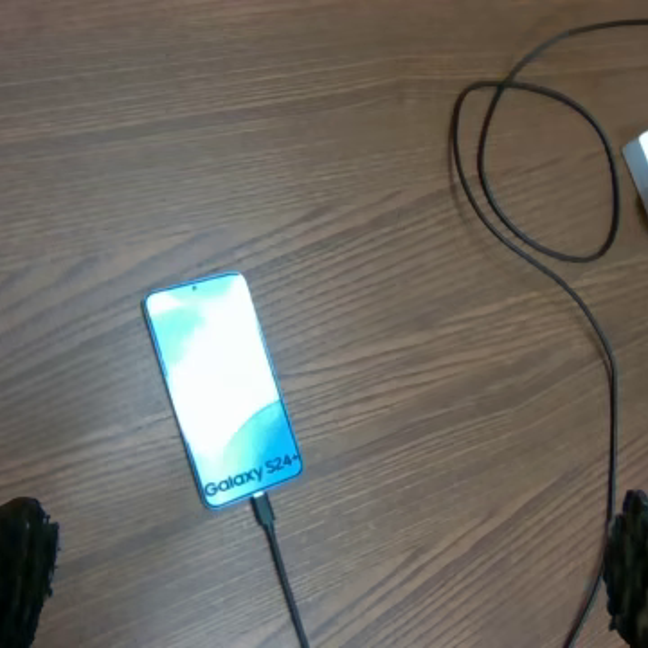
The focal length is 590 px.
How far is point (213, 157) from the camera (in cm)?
45.6
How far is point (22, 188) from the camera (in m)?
0.401
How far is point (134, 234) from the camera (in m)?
0.423
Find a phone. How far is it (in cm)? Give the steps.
Position in the image: (213, 353)
Endpoints: (190, 282), (255, 492)
Span in pixels = sqrt((255 - 190)^2 + (492 - 282)^2) = 220 px
Actual span: about 15.6 cm
Depth = focal length * actual span / span in pixels = 590 * 15.6 / 220 = 41.8 cm
